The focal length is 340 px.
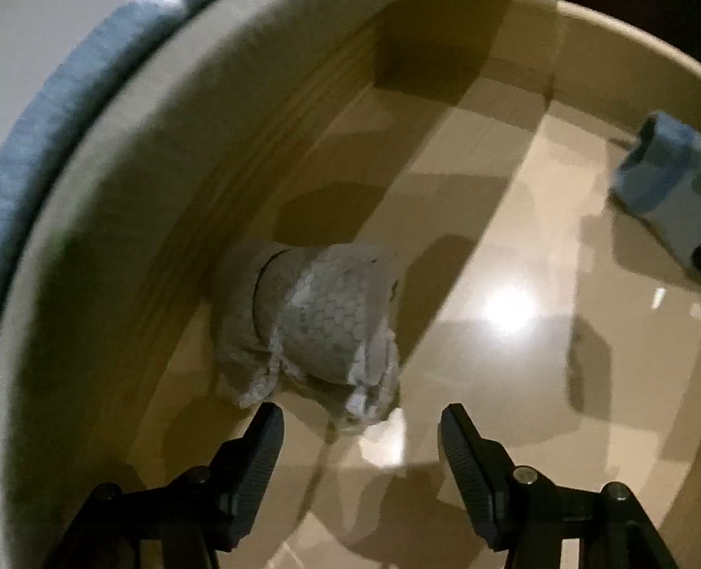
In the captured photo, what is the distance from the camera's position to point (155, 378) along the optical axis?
0.179 metres

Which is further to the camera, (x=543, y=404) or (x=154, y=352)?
(x=154, y=352)

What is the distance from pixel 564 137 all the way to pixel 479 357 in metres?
0.141

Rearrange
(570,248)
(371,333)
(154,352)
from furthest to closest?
(154,352)
(570,248)
(371,333)

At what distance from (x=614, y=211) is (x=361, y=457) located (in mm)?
175

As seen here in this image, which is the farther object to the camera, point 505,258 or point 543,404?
point 505,258

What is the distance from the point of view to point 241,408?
6.28 inches

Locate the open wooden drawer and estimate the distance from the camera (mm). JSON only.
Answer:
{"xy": [503, 225], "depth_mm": 149}

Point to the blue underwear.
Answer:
[679, 193]

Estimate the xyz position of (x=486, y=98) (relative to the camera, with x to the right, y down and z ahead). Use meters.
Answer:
(0.085, -0.122, 0.181)

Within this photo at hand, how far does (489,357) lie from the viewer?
131mm

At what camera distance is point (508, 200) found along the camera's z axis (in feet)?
0.501

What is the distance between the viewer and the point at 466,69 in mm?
196

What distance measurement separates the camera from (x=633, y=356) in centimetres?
10.7

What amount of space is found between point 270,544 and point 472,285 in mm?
161

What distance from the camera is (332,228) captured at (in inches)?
7.05

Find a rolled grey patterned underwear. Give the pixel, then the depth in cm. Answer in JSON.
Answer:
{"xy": [312, 324], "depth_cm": 11.3}

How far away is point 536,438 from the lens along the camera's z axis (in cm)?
11.2

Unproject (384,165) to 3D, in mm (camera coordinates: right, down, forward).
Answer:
(19, -69, 184)

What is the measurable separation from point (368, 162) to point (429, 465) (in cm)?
16.2
